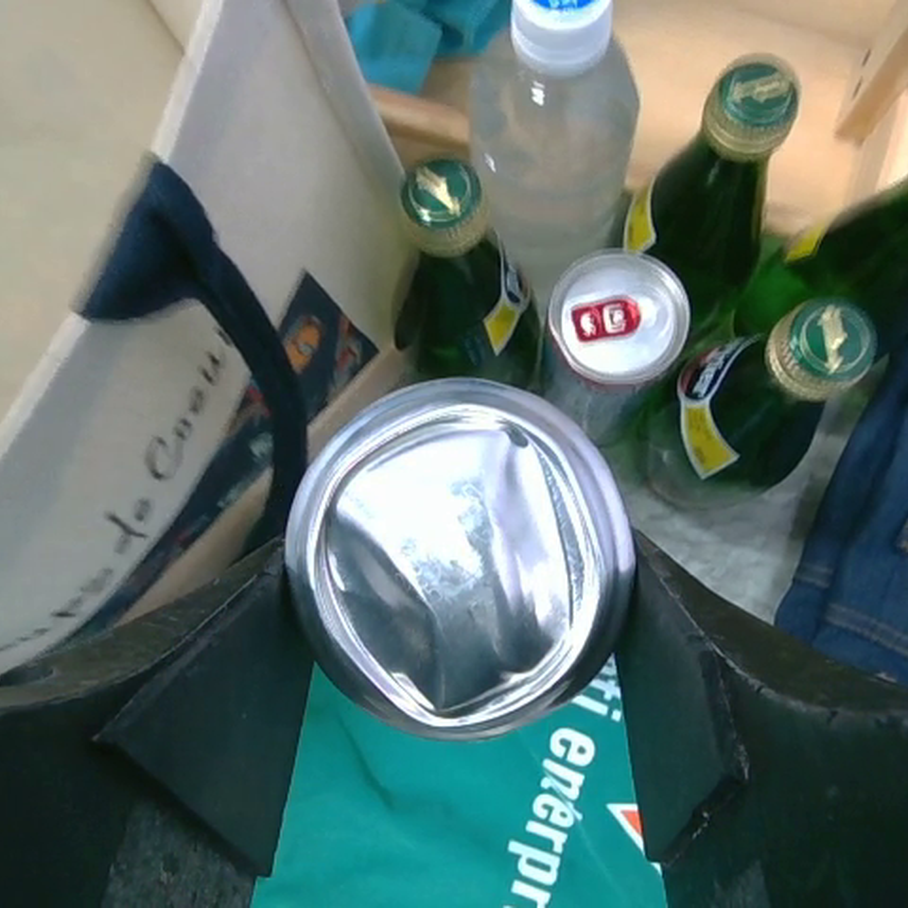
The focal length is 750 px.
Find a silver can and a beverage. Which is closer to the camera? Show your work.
Silver can: pixel (617, 307), depth ≈ 27.5 cm
Beverage: pixel (555, 103), depth ≈ 24.7 cm
Comparison: 24.7 < 27.5
Answer: beverage
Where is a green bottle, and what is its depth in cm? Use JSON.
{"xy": [462, 326], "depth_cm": 28.7}
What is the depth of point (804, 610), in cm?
36.5
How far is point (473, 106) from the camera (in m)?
0.271
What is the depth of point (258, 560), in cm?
12.1
